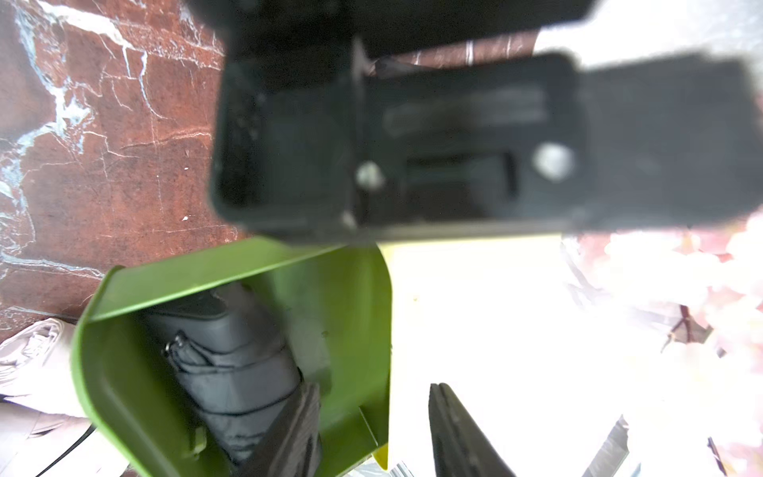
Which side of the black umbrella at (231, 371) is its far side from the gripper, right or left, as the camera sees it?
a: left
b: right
a
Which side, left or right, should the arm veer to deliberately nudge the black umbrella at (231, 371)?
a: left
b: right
a
